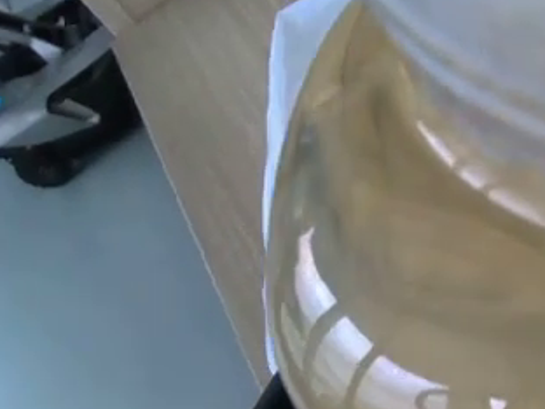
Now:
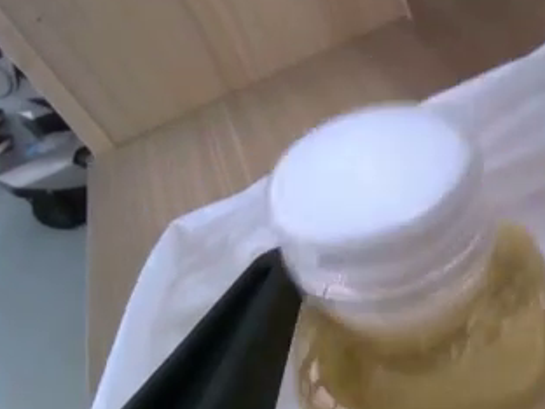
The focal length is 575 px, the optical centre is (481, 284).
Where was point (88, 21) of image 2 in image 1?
out of view
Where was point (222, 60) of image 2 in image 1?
out of view
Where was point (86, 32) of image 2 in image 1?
out of view
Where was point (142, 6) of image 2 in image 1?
out of view
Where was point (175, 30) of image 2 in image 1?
out of view
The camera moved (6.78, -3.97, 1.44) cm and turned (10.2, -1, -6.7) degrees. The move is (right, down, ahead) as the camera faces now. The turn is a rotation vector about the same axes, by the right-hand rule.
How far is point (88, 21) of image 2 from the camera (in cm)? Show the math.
Match in image 1: out of view, so can't triangulate
Depth ≈ 45.9 cm
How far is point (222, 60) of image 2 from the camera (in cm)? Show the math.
Match in image 1: out of view, so can't triangulate
Depth ≈ 51.5 cm
